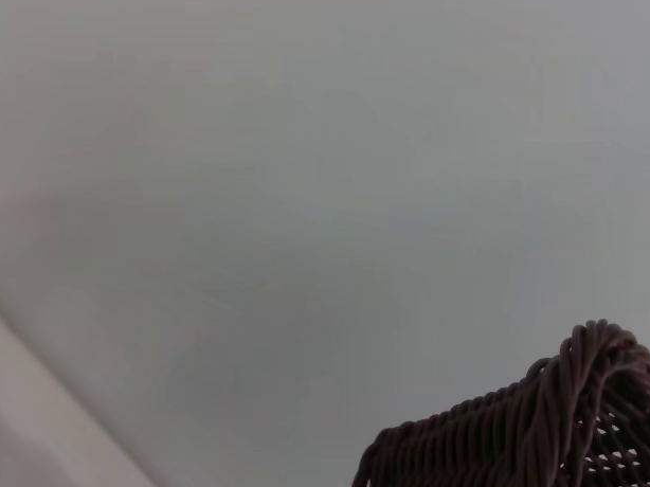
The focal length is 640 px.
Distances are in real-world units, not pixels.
Distance between point (159, 384) and point (285, 450) please
No need to be exact. Answer: 106 mm
What's the distance from my viewpoint to point (159, 384)? No need to be exact. Answer: 419 mm
how far is it point (7, 194) to point (462, 301)
No need to be exact. Answer: 270 mm
